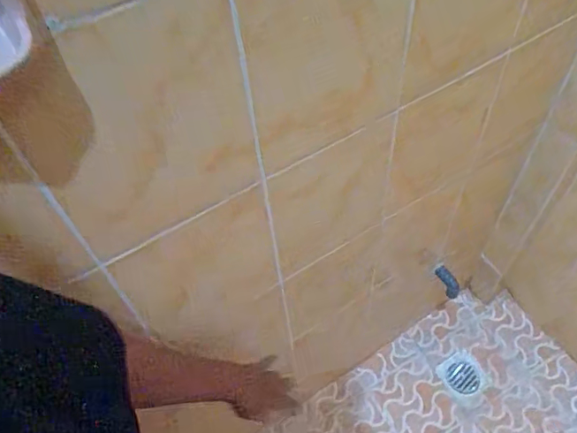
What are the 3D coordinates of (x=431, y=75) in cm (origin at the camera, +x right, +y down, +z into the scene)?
(17.9, -17.6, 61.5)

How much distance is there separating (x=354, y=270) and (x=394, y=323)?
0.489 m

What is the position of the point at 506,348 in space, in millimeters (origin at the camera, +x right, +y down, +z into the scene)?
(596, 360, 1340)

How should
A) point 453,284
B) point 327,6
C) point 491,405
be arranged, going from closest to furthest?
point 327,6
point 453,284
point 491,405

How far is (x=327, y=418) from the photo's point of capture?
1244mm

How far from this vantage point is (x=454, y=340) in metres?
1.366

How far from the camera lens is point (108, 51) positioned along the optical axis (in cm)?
33.8

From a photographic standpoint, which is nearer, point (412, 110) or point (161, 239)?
point (161, 239)

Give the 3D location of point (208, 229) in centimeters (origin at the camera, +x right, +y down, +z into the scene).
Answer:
(-9.2, 1.5, 56.8)

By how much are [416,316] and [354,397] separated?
28.2 cm

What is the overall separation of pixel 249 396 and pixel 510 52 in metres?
0.570

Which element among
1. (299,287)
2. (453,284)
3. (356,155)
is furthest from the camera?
(453,284)

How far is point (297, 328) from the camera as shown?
0.908m

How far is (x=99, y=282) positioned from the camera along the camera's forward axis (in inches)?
19.95

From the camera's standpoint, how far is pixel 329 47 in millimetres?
515

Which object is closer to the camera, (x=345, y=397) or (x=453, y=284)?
(x=453, y=284)

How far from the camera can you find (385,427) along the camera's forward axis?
4.055 feet

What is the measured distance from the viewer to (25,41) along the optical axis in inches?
12.57

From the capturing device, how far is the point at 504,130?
2.859 feet

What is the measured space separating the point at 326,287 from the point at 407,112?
0.337m

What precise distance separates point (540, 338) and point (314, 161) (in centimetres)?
106.6

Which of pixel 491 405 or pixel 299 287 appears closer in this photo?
pixel 299 287

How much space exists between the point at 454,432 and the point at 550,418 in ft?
0.810
